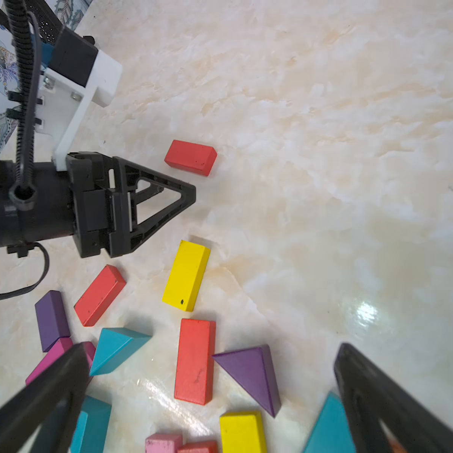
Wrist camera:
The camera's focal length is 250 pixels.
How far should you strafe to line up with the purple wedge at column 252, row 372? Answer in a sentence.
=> Seen from the wrist camera, the purple wedge at column 252, row 372 is offset from the fingertips by 1.2 in to the right.
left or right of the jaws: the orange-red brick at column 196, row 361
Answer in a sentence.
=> In this image, the orange-red brick at column 196, row 361 sits on the gripper's left.
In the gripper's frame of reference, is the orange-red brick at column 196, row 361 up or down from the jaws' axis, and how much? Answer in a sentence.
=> In the tool frame, the vertical correction needed to align with the orange-red brick at column 196, row 361 is 4.4 in down.
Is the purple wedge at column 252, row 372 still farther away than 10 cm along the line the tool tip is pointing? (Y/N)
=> N
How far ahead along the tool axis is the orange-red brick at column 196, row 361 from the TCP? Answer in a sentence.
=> To be level with the orange-red brick at column 196, row 361, the gripper must still advance 3.1 in.
